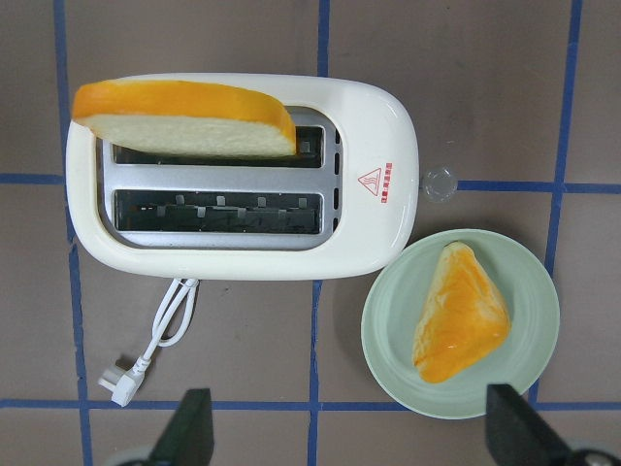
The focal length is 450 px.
I need to line up with the bread slice at (464,322). How far sideways? Give it in cm. Number only. Count right as positive.
Answer: 12.9
How much approach distance remains between the fingertips and the bread slice at (464,322)? Give it in cm. Number only.
Answer: 25.6
